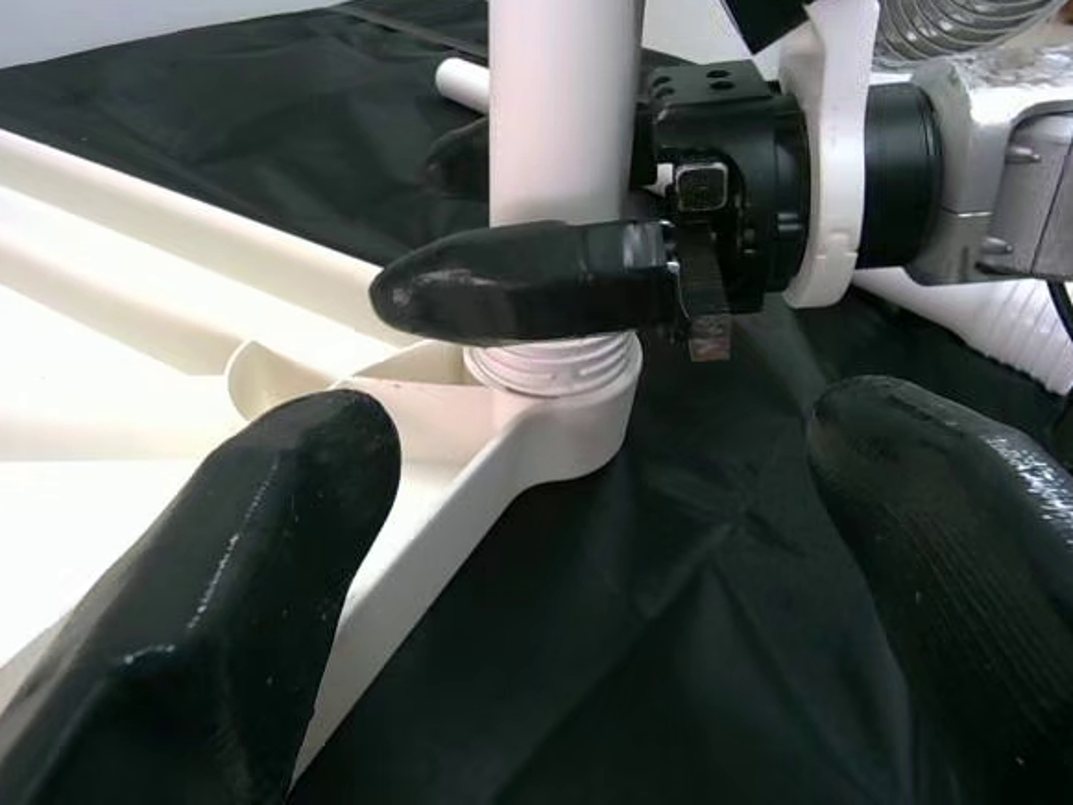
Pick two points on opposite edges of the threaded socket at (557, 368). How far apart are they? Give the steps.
True span: about 4.7 cm
Endpoints: (472, 376), (640, 361)
Apparent span = sqrt((640 - 472)^2 + (376 - 361)^2) = 169 px
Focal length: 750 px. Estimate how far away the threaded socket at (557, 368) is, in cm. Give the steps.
Depth = focal length * true span / apparent span = 750 * 4.7 / 169 = 20.9 cm
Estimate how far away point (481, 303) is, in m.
0.147
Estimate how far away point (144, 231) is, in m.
0.288
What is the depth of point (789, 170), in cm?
15.9
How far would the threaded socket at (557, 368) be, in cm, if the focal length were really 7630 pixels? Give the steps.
Depth = focal length * true span / apparent span = 7630 * 4.7 / 169 = 212.2 cm
